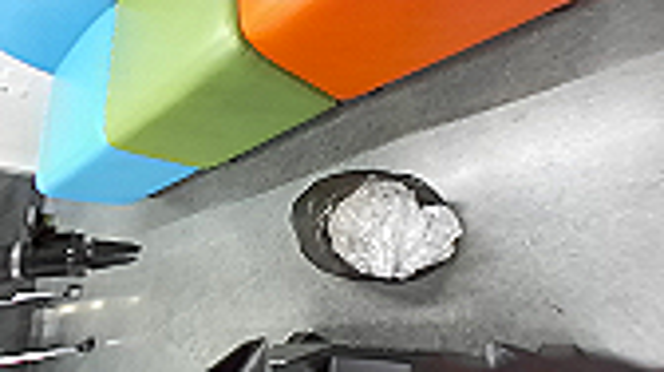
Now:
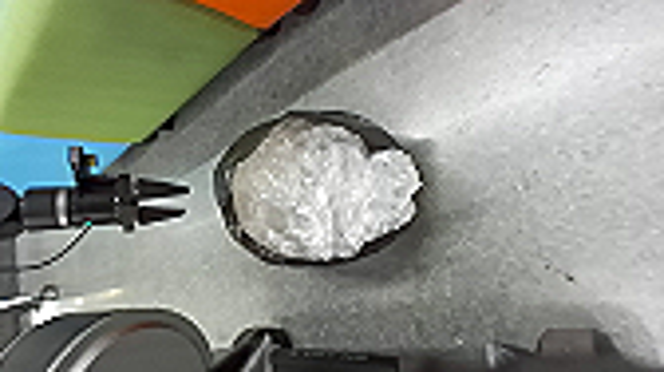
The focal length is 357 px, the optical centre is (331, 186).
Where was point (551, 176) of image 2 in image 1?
[551, 238]
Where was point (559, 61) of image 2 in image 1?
[561, 161]
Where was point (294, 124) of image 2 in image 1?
[369, 179]
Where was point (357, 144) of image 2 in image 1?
[411, 197]
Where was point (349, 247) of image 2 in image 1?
[407, 271]
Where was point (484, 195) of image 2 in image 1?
[502, 246]
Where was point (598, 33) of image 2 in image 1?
[588, 147]
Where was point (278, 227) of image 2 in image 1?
[355, 252]
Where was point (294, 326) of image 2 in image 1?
[333, 335]
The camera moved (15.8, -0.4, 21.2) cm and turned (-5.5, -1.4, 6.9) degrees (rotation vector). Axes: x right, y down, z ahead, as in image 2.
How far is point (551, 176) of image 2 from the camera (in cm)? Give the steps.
Match in image 1: (551, 238)
Lens distortion: small
Corrected for the turn = (551, 238) rotated by (5.5, 1.4, -6.9) degrees = (565, 177)
Shift in x = 565 - 551 = 14 px
Pixels from centre = 565 - 331 = 234 px
Depth = (focal length * move right - pixels from centre * move ahead) / shift = (357 * 15.8 - 234 * 21.2) / 14 = (5640.6 - 4960.8) / 14 = 679.8 / 14 = 48.6 cm
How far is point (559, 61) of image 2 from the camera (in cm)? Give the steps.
Match in image 1: (561, 161)
Lens distortion: small
Corrected for the turn = (561, 161) rotated by (5.5, 1.4, -6.9) degrees = (570, 97)
Shift in y = 97 - 61 = 36 px
Pixels from centre = 97 - 186 = -89 px
Depth = (focal length * move down - pixels from centre * move ahead) / shift = (357 * (-0.4) - (-89) * 21.2) / 36 = (-142.8 - (-1886.8)) / 36 = 1744 / 36 = 48.4 cm
